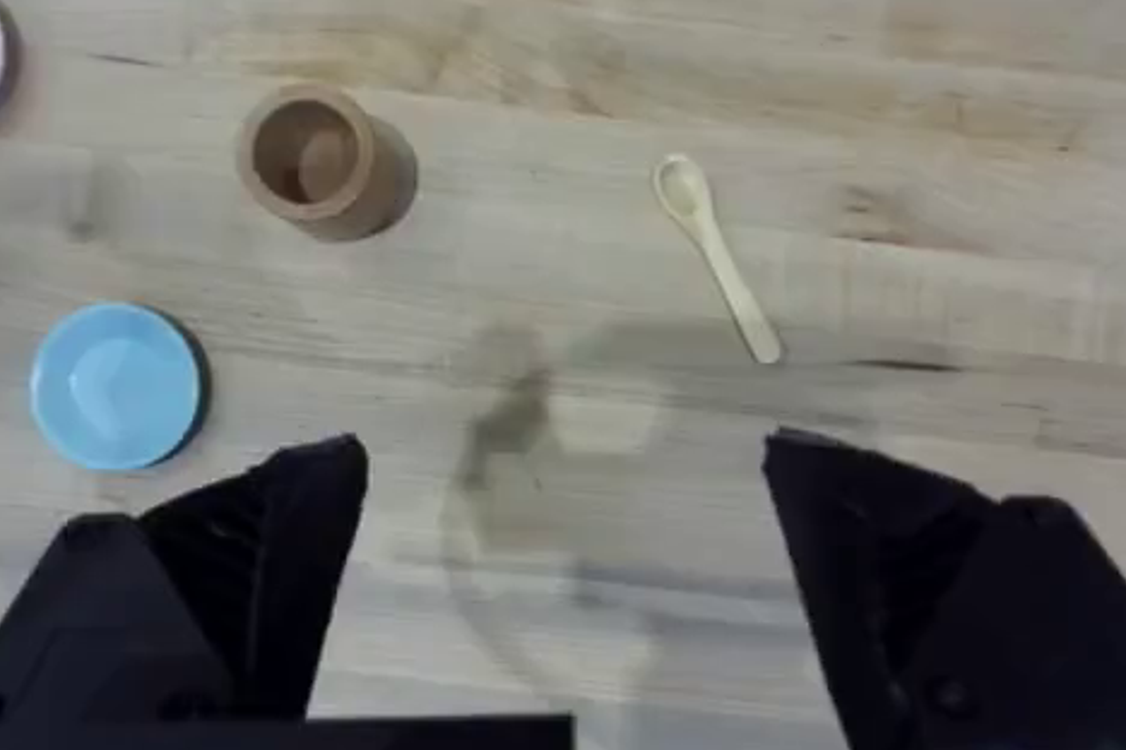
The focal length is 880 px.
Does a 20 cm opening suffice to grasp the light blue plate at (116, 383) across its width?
Yes

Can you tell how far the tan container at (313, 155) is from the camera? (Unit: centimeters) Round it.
Roughly 41 cm

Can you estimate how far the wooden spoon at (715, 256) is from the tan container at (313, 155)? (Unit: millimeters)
Roughly 195 mm

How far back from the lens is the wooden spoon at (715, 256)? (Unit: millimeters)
Roughly 424 mm

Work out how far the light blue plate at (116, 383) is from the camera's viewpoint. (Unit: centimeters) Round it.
Roughly 42 cm

